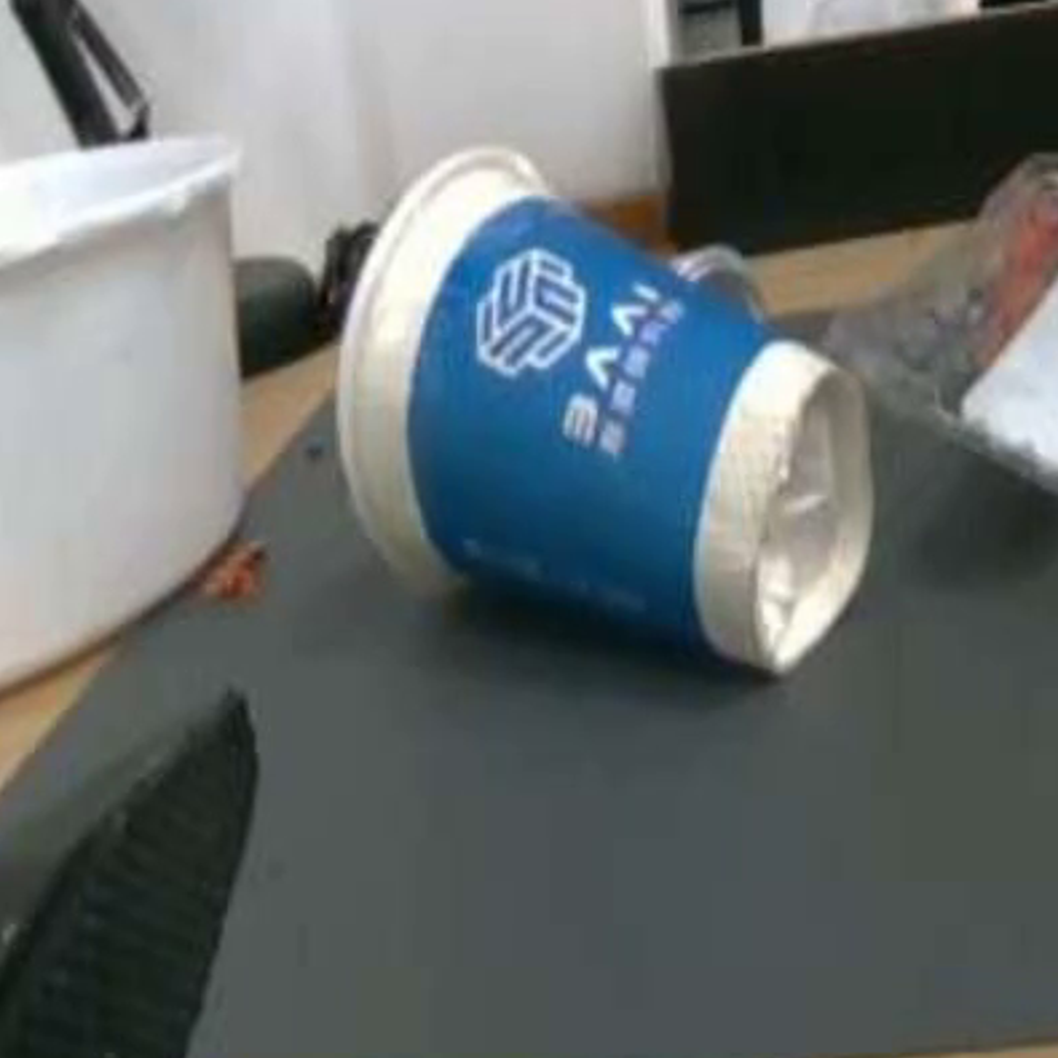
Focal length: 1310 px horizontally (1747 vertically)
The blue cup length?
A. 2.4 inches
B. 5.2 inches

B. 5.2 inches

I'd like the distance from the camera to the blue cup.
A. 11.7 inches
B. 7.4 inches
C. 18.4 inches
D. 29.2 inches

A. 11.7 inches

